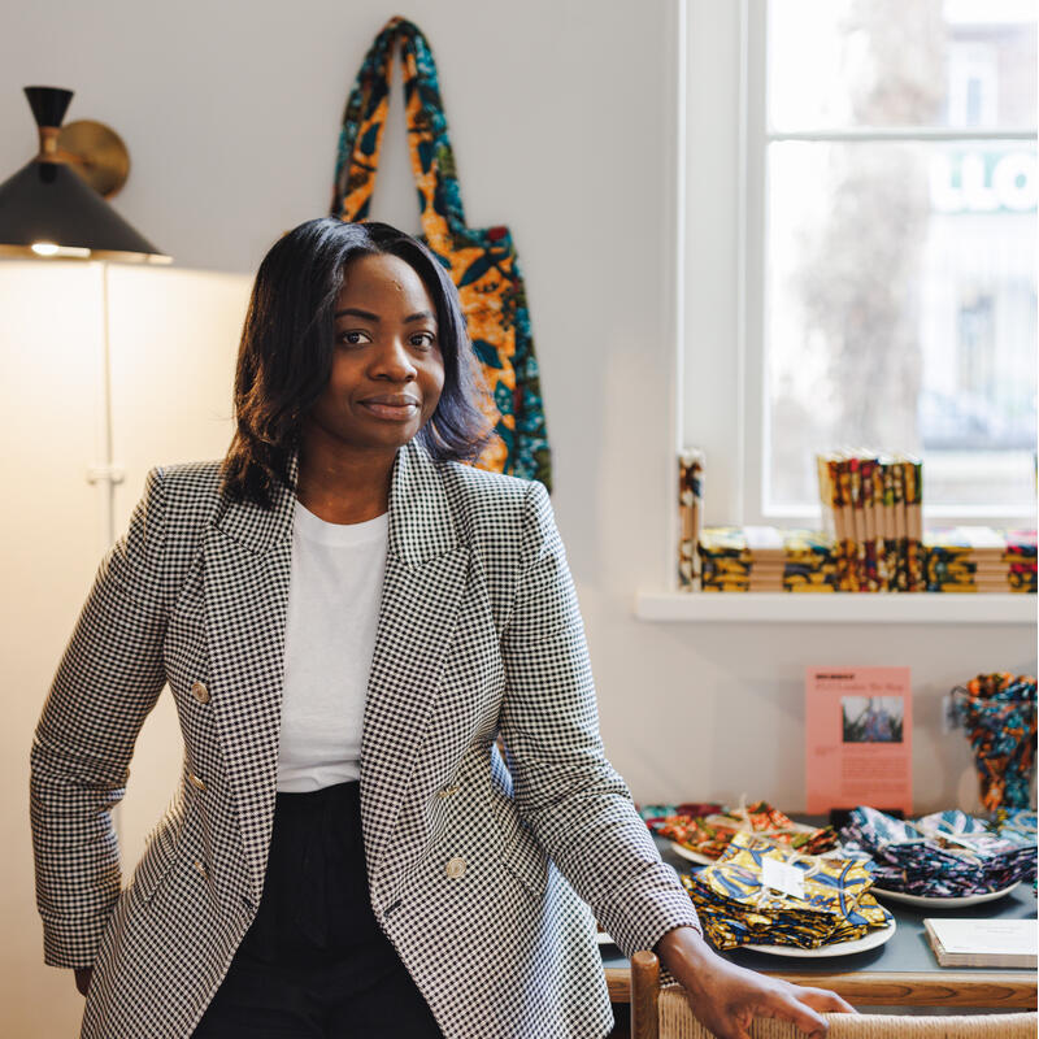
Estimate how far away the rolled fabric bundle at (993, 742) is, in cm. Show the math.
Edge pixels: (989, 673), (996, 813)
Actual span ≈ 24.2 cm
Apparent span = √((996 - 989)² + (813 - 673)²) = 140 px
Focal length ≈ 1210 px
Depth = focal length · actual span / apparent span = 1210 · 24.2 / 140 = 209.2 cm
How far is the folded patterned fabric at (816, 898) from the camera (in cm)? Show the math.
Edge pixels: (682, 884), (872, 881)
Actual span ≈ 26.2 cm
Apparent span = √((872 - 682)² + (884 - 881)²) = 190 px
Depth = focal length · actual span / apparent span = 1210 · 26.2 / 190 = 166.9 cm
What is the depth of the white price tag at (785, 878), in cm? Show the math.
Edge pixels: (761, 871), (804, 885)
Actual span ≈ 6.5 cm
Apparent span = √((804 - 761)² + (885 - 871)²) = 45 px
Depth = focal length · actual span / apparent span = 1210 · 6.5 / 45 = 174.8 cm
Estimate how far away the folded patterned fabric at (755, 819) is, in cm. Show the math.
Edge pixels: (662, 836), (830, 828)
Actual span ≈ 27.4 cm
Apparent span = √((830 - 662)² + (836 - 828)²) = 168 px
Depth = focal length · actual span / apparent span = 1210 · 27.4 / 168 = 197.3 cm
